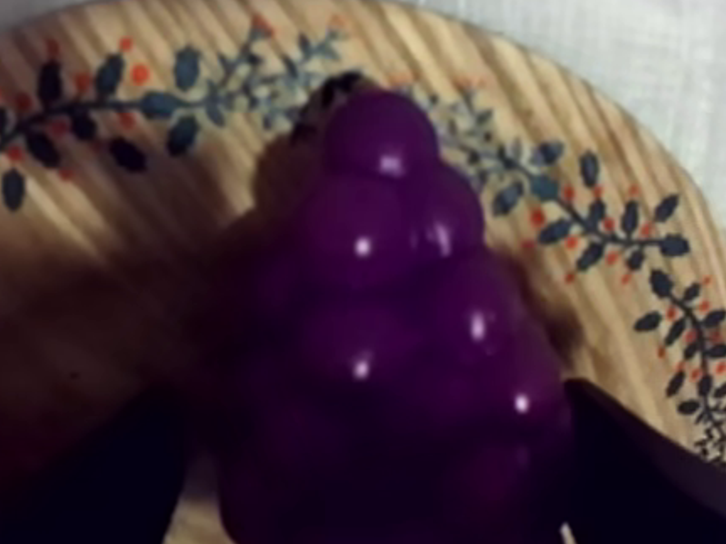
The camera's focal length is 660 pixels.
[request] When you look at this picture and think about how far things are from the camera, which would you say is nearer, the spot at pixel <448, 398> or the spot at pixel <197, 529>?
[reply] The spot at pixel <448, 398>
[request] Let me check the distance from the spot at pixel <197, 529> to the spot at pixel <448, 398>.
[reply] 0.085 m
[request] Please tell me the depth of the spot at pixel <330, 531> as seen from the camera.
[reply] 0.102 m
